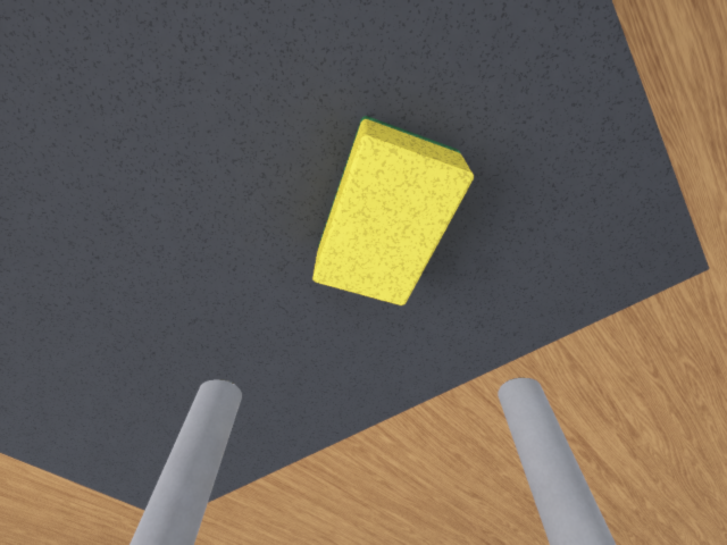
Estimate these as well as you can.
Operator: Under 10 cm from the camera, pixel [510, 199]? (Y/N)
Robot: N.
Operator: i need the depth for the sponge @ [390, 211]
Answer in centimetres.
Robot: The z-distance from the camera to the sponge @ [390, 211] is 21.8 cm.
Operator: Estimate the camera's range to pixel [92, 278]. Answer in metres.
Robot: The z-distance from the camera to pixel [92, 278] is 0.295 m.
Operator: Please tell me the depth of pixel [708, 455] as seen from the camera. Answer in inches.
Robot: In this image, the depth of pixel [708, 455] is roughly 75.3 in.
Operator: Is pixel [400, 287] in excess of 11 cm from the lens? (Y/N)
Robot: Y.
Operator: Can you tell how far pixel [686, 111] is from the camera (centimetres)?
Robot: From where the picture was taken, pixel [686, 111] is about 97.7 cm away.
